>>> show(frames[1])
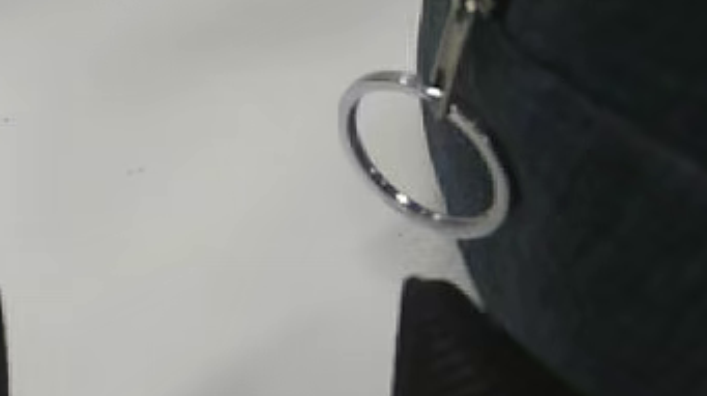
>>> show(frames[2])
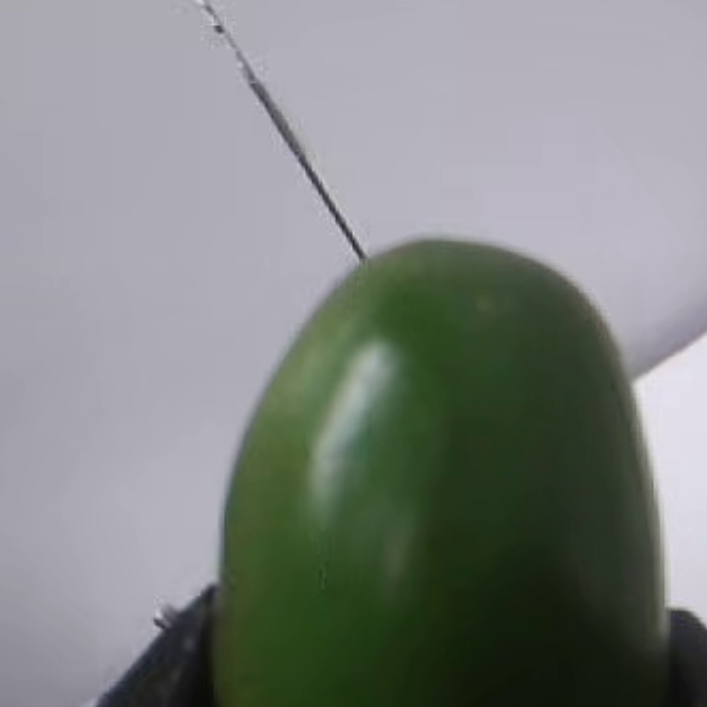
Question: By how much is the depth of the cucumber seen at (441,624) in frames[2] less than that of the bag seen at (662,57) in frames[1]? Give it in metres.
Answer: 0.023 metres.

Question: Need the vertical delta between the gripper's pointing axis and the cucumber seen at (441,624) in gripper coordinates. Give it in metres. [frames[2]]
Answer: 0.025 metres up.

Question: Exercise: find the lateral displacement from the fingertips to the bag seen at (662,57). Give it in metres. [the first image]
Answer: 0.049 metres right.

